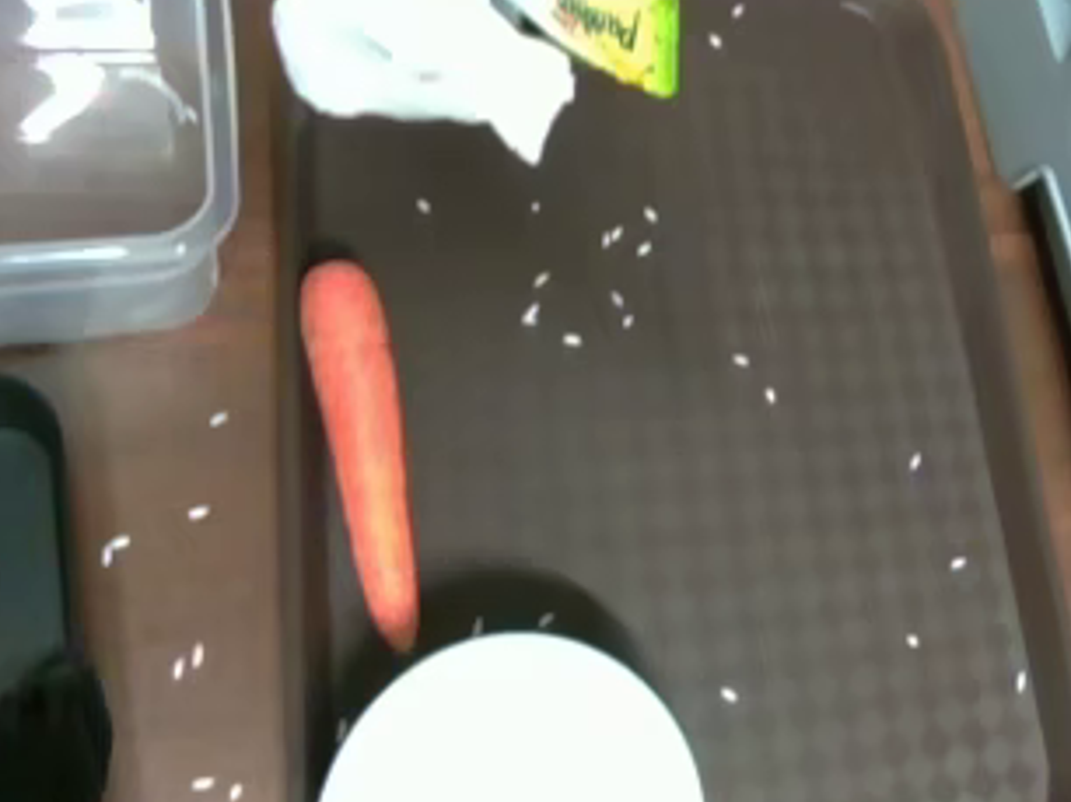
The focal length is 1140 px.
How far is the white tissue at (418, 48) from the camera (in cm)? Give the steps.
Actual size ≈ 12.0 cm
Edge pixels: (273, 13), (573, 86)
Apparent size = sqrt((573 - 273)^2 + (86 - 13)^2) = 309 px
Distance from the camera = focal length * actual size / apparent size = 1140 * 12.0 / 309 = 44.3 cm
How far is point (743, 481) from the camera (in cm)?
44.8
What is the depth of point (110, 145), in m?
0.42
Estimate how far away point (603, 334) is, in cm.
45.2
